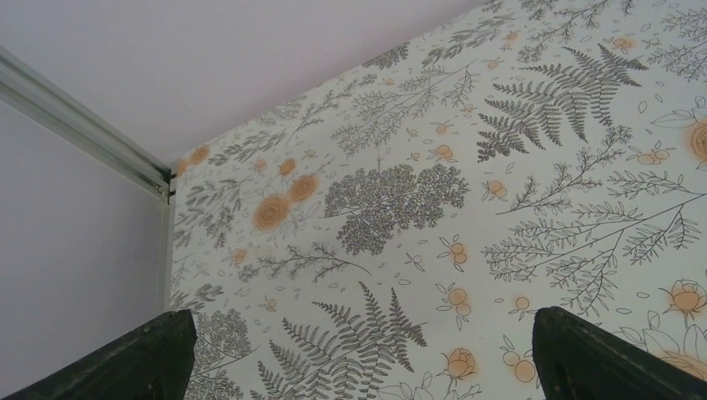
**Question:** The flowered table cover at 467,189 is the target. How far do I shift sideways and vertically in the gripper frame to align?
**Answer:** Right: 88 millimetres / down: 47 millimetres

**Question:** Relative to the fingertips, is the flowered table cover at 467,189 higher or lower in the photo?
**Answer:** Higher

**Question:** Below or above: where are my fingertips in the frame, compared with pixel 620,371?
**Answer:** Above

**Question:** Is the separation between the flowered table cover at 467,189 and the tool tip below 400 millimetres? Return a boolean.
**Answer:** True

